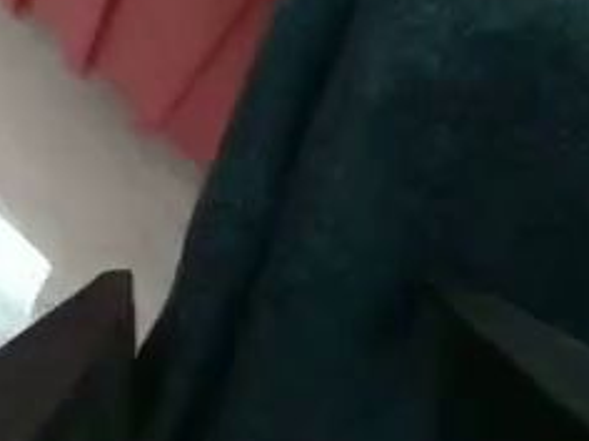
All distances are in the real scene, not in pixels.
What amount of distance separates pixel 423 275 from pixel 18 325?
0.693 feet

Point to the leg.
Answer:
(345,295)

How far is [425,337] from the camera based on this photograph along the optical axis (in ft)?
0.368

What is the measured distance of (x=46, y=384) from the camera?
7.2cm

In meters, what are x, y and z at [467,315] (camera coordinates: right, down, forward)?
(0.019, 0.011, 0.095)

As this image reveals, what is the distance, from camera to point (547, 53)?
0.362ft

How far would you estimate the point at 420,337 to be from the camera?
0.113m

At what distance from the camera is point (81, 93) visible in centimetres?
31.4

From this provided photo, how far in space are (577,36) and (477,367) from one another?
0.047 m

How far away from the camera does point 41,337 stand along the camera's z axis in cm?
8.1

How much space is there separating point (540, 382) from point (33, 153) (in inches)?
10.20

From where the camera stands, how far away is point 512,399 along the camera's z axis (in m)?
0.085

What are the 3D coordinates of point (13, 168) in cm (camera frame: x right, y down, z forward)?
(-10.8, -2.0, 29.9)

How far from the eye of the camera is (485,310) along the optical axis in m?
0.096
